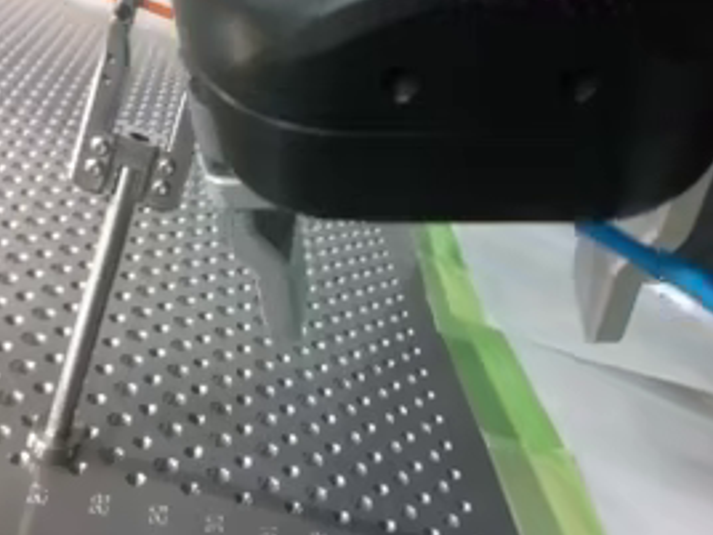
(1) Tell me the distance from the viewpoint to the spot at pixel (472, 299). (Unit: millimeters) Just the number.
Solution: 550
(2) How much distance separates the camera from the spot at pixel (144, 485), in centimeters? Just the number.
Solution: 29.3
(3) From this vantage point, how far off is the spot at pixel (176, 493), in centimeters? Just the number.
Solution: 29.6
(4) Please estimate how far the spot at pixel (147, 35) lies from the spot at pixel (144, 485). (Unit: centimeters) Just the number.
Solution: 60.3
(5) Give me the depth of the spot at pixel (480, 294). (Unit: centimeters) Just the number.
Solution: 56.3
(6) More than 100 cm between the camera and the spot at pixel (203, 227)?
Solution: no
